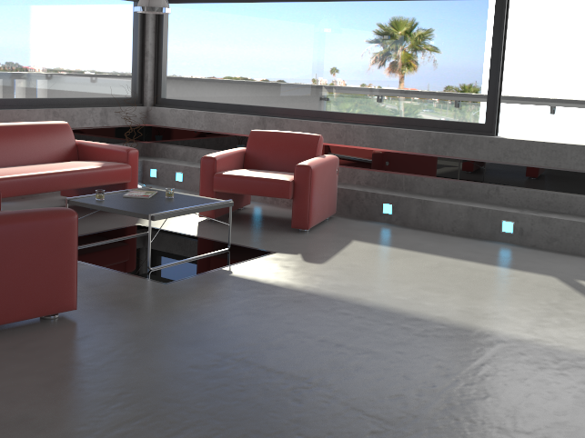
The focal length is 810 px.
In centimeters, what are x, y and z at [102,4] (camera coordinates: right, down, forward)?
(-239, -270, 994)

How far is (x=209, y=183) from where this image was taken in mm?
7989

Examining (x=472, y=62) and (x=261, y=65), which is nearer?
(x=472, y=62)

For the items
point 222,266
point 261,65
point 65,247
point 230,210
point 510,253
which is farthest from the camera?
point 261,65

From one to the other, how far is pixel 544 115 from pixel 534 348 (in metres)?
6.09

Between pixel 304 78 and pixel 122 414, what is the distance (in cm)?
650

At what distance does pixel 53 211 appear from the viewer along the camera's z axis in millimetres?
4721

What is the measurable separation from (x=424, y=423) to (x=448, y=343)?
118 centimetres

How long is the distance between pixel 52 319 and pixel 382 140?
494cm

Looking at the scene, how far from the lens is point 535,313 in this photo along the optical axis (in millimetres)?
5576

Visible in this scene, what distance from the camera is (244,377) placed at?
4.14 metres

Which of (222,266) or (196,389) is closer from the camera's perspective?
(196,389)

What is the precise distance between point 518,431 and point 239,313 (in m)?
2.00

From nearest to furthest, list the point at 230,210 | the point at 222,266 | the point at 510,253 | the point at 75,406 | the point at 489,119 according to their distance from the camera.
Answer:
the point at 75,406 < the point at 222,266 < the point at 230,210 < the point at 510,253 < the point at 489,119

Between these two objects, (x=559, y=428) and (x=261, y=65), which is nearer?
(x=559, y=428)

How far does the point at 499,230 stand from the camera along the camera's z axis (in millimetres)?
7911

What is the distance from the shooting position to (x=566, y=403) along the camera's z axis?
161 inches

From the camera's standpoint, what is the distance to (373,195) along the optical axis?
8595 millimetres

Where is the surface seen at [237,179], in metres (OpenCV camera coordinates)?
(-0.54, -0.38, 7.80)

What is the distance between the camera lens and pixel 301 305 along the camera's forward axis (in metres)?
5.43

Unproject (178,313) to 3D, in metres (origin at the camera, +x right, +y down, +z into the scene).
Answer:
(-0.72, 0.60, 5.12)

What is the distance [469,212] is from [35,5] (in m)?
5.39

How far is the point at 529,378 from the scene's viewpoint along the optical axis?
14.4 ft
